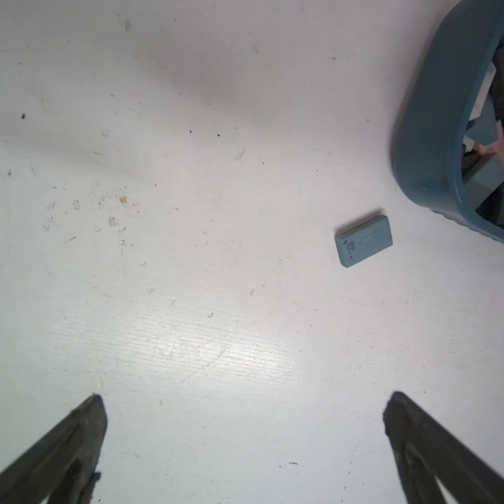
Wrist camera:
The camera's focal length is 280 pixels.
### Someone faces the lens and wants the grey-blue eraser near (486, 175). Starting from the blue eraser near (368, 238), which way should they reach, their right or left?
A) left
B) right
A

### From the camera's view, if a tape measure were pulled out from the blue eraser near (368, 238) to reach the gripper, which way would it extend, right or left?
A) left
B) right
A

